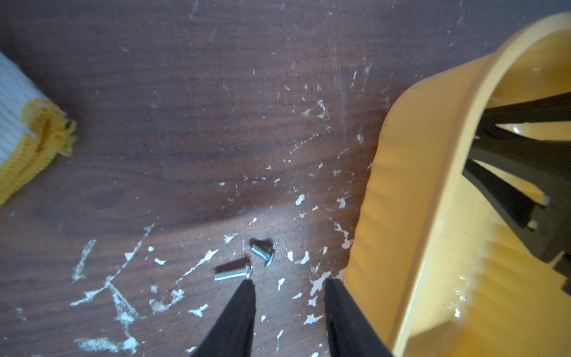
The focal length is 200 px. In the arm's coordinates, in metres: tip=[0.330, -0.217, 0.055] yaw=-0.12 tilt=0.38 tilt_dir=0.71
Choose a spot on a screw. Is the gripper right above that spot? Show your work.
Screw: at (244, 272)
Spot straight below the gripper: (271, 244)
Error right in the picture ≈ -0.019 m
Error up in the picture ≈ -0.015 m
Picture right, in the arm's axes = (cos(yaw), sin(yaw)) = (cos(-0.12), sin(-0.12)) = (0.993, -0.120)
Picture up, in the arm's axes = (-sin(yaw), cos(yaw)) = (0.120, 0.993)
Move = error right * picture right + error up * picture up = -0.019 * (0.993, -0.120) + (-0.015) * (0.120, 0.993) = (-0.021, -0.013) m
Target = tip + move = (0.330, -0.217) + (-0.021, -0.013) = (0.309, -0.230) m
Length of the move = sqrt((-0.021)^2 + (-0.013)^2) = 0.025 m
Lined up (within 0.02 m)? 0.025 >= 0.02, so no
